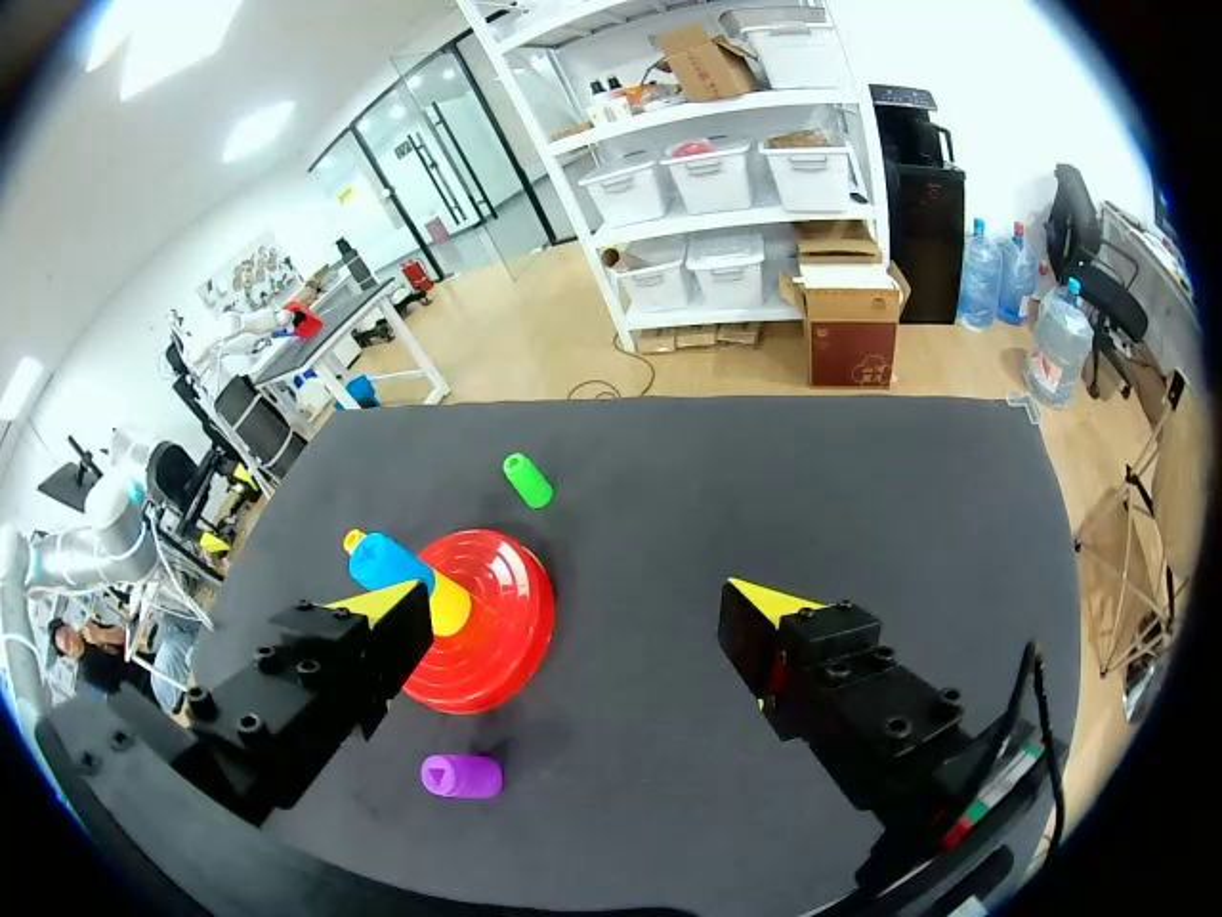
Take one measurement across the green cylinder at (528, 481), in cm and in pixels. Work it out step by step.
Physical span ≈ 5.9 cm
Edge pixels: (508, 455), (547, 505)
Apparent span = √((547 − 508)² + (505 − 455)²) = 63 px
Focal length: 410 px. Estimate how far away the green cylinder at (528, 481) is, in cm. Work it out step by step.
Depth = focal length × physical span / apparent span = 410 × 5.9 / 63 = 38.4 cm
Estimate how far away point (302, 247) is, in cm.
363.0
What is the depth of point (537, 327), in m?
2.411
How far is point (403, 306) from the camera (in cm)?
413.3
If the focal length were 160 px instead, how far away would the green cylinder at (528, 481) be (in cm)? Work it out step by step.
Depth = focal length × physical span / apparent span = 160 × 5.9 / 63 = 15.0 cm
